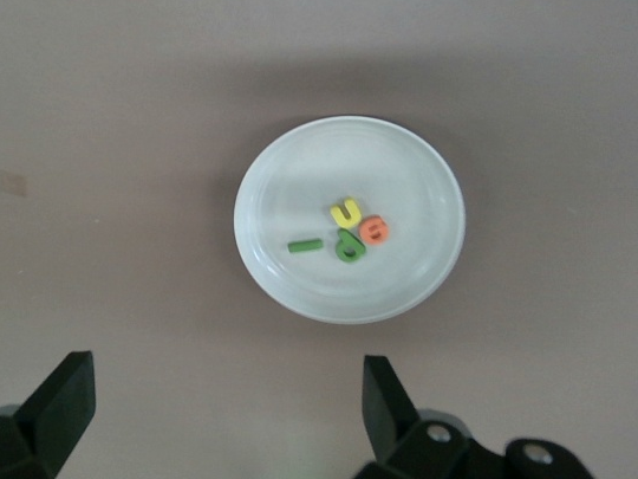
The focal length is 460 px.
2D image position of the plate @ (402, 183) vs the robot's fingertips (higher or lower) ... Higher.
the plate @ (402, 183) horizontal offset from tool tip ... Right by 14 cm.
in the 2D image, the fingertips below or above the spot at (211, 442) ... Above.
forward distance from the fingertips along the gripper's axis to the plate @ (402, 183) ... 24 cm.
